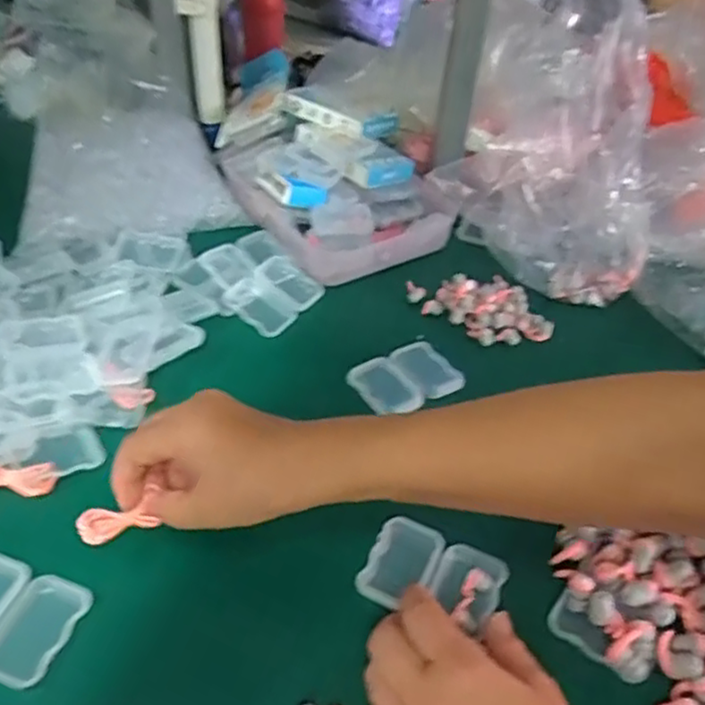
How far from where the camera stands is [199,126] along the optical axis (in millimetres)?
748

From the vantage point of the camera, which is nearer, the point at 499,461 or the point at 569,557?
the point at 499,461

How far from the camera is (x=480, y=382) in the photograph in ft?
1.776

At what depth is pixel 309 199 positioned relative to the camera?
0.653 meters

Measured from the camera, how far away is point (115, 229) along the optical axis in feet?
2.071

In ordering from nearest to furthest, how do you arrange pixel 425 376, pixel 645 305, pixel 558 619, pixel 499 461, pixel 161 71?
pixel 499 461 < pixel 558 619 < pixel 425 376 < pixel 645 305 < pixel 161 71

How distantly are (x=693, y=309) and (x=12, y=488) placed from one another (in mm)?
555

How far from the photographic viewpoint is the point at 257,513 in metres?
0.361

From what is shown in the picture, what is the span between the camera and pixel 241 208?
0.677 m

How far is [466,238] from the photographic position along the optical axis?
27.29 inches

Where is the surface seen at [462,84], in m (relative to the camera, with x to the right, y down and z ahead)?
(0.112, -0.271, 0.703)

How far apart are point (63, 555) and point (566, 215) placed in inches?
20.17

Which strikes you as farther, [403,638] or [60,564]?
[60,564]

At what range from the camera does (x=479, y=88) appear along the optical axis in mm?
709

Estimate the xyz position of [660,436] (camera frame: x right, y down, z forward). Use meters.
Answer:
(0.133, 0.036, 0.300)

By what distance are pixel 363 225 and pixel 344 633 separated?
15.05 inches

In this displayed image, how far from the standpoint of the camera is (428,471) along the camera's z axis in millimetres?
338

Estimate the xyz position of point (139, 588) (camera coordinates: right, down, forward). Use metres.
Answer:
(-0.122, 0.135, 0.398)

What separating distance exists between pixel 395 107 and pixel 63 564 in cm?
56.1

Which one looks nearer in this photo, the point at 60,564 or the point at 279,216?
the point at 60,564

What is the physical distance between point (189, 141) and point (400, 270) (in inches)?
10.24

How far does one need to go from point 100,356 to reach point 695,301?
502mm

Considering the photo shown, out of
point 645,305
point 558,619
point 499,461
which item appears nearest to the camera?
point 499,461
